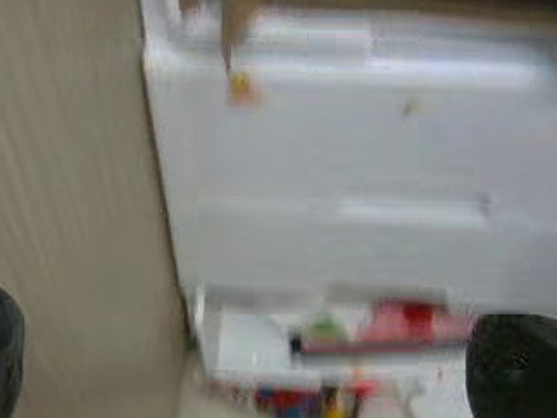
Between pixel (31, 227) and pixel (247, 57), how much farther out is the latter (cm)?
approximately 17 cm

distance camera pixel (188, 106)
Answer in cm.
approximately 50 cm

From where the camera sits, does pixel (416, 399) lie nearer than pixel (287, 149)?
nope

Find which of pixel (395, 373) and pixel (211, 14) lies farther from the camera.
pixel (395, 373)

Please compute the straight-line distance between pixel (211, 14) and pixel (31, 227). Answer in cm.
approximately 21 cm

